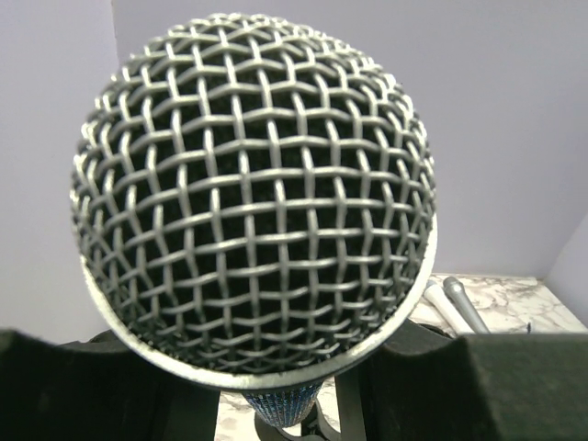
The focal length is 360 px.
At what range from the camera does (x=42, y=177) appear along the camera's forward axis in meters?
0.448

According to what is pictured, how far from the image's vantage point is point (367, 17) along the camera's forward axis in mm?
690

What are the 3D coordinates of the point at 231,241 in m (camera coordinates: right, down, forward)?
(-0.011, 0.003, 0.059)

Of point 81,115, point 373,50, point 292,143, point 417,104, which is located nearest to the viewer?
point 292,143

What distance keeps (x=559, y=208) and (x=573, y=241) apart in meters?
0.135

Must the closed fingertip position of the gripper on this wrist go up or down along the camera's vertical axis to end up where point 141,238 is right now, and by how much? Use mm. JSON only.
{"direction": "up", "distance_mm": 16}

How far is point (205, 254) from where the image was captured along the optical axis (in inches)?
2.34

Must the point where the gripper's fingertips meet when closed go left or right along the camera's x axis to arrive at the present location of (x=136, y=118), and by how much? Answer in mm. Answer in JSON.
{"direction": "left", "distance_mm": 21}

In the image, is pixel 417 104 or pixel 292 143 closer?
pixel 292 143

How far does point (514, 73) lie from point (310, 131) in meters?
0.905

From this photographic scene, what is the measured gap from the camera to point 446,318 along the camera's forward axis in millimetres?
888

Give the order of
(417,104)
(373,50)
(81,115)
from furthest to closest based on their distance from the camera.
(417,104) → (373,50) → (81,115)

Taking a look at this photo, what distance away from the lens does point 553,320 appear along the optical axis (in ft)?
3.075

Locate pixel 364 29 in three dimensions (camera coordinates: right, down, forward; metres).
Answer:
(0.133, -0.382, 0.700)

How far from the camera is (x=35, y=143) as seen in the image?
428mm

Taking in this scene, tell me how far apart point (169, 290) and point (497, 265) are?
1.189m

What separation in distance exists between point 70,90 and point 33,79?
3.55 inches

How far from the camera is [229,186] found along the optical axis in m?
0.059

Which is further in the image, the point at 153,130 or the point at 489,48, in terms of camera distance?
the point at 489,48

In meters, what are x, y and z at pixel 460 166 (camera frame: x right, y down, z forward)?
(0.403, -0.143, 0.879)

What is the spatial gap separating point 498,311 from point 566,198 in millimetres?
360

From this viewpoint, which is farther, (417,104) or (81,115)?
(417,104)

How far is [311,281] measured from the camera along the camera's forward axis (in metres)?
0.061

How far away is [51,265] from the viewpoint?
1.569 ft

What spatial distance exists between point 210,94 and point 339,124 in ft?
0.073

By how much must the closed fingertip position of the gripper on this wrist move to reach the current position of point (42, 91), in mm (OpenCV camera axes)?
(-306, -183, 289)

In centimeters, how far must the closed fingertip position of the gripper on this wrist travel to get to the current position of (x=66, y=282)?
50.2
